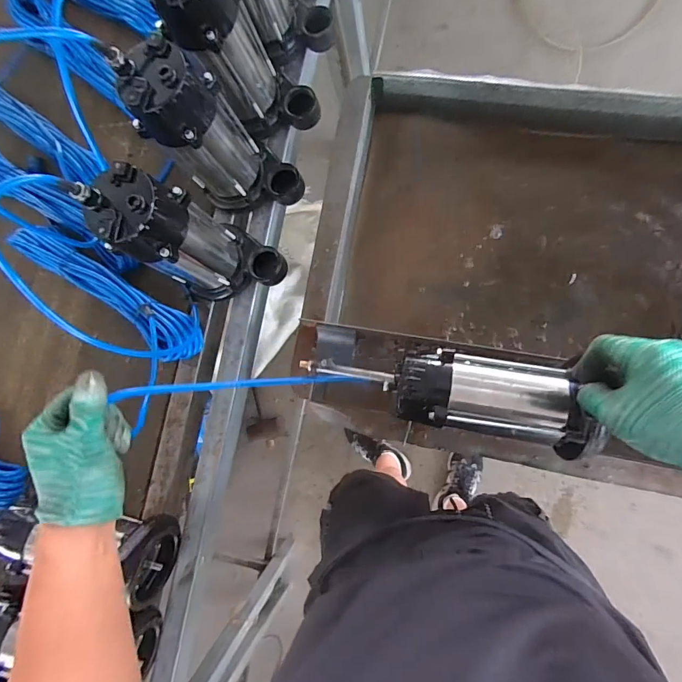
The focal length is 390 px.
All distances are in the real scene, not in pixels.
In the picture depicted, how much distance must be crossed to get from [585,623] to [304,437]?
1153mm

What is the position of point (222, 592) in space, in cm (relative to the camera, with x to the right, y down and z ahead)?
(-39.0, 84.1, 131.9)

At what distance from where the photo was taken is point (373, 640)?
0.964ft

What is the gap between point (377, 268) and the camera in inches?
28.81

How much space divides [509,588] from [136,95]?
60.3cm

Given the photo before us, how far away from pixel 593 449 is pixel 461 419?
0.479 ft

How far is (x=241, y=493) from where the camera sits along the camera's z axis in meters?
1.339

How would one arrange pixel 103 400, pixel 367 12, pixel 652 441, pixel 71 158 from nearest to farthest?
pixel 652 441
pixel 103 400
pixel 71 158
pixel 367 12

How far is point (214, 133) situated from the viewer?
523 mm

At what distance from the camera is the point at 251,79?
1.947 ft

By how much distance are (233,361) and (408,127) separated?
542mm

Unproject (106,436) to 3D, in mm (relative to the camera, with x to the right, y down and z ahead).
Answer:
(-222, 92, 386)

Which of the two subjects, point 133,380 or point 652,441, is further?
point 133,380

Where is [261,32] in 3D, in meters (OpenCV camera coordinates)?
(-0.122, -0.482, 0.632)

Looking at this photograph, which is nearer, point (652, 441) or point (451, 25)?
point (652, 441)

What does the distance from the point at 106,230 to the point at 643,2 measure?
2.076 metres

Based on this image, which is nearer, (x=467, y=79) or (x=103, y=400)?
(x=103, y=400)

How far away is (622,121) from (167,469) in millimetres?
926

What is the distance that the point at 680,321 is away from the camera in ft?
2.073

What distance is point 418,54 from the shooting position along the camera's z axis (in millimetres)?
1504

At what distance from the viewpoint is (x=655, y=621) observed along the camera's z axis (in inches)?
42.90

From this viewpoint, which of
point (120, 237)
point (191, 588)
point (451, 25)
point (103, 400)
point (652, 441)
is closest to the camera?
point (652, 441)

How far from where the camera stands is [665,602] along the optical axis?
1.112 meters
